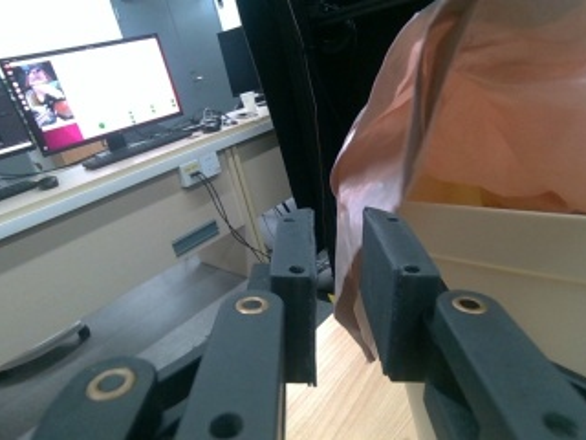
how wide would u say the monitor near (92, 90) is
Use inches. Best guess: 13.4 in.
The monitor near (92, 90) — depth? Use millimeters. About 1551 mm from the camera.
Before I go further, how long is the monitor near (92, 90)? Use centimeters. Roughly 59.7 cm at its longest.
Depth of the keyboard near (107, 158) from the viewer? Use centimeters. Estimated at 151.5 cm.
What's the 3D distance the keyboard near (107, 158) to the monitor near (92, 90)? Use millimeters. Straight line: 285 mm.
